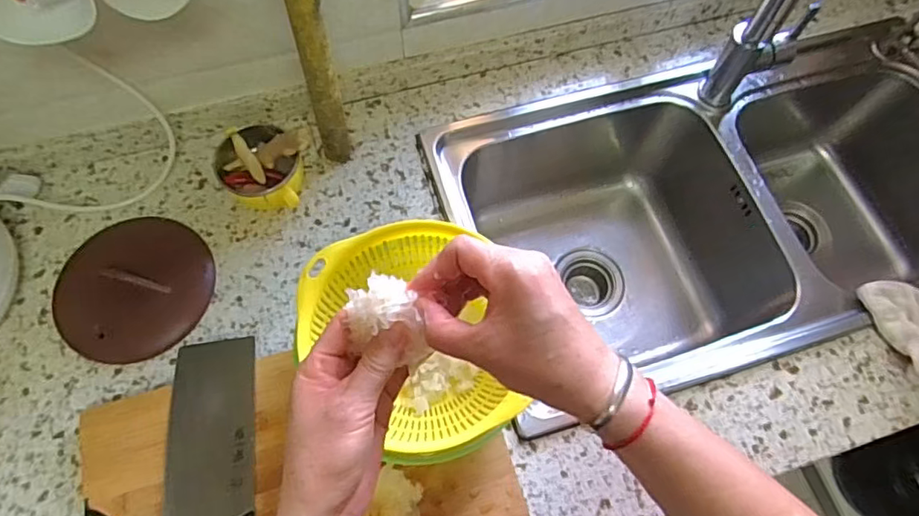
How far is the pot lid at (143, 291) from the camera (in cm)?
62.9
